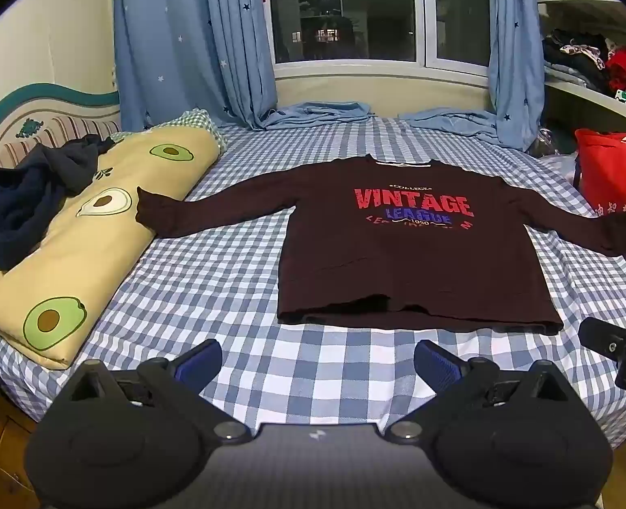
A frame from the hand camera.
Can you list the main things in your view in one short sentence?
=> I see a bed with a checked sheet, a dark sweatshirt, yellow bedding, dark clothing, blue curtains, a window, a shelf of clothes, something red at the right and my black gripper.
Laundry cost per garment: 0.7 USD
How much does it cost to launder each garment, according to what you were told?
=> 0.7 USD
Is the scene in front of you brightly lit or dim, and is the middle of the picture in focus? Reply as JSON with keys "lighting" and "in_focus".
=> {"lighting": "bright", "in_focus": true}
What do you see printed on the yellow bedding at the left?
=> Green avocados
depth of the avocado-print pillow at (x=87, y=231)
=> 500 millimeters
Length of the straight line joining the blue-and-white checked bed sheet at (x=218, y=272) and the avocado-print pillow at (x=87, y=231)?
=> 311 millimeters
